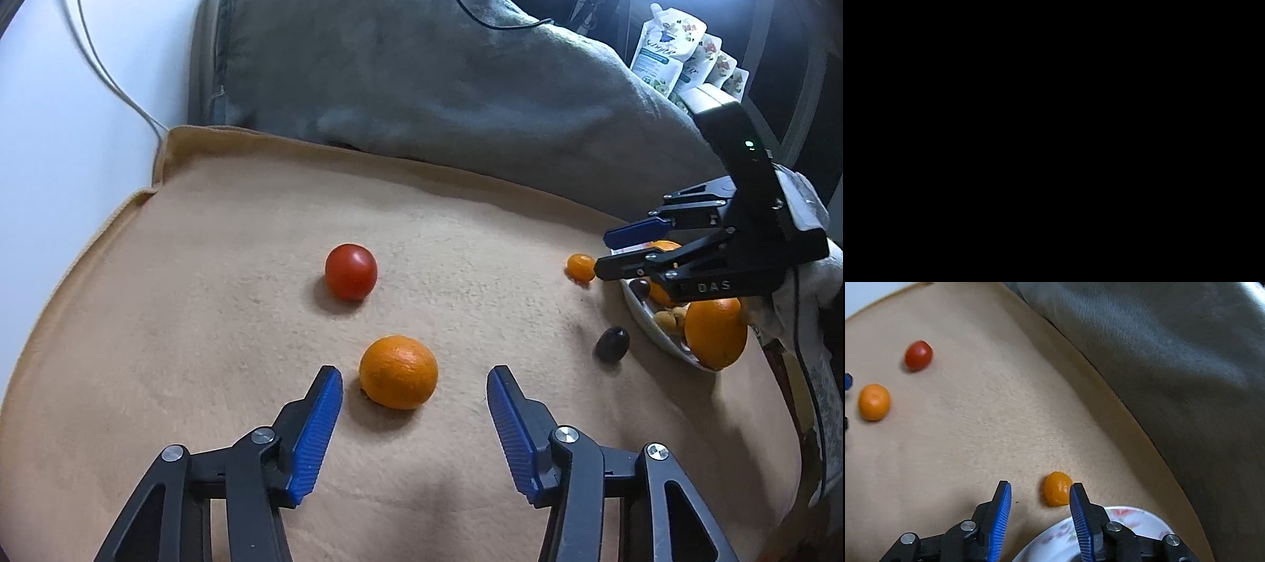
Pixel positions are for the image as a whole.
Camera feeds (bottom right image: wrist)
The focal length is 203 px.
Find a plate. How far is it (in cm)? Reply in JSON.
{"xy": [1056, 544], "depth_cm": 13.0}
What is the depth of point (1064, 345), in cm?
20.8
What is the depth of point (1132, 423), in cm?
18.4
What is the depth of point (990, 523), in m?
0.08
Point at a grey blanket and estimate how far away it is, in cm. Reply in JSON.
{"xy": [1184, 327], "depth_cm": 9.8}
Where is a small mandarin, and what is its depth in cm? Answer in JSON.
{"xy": [1057, 488], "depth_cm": 15.0}
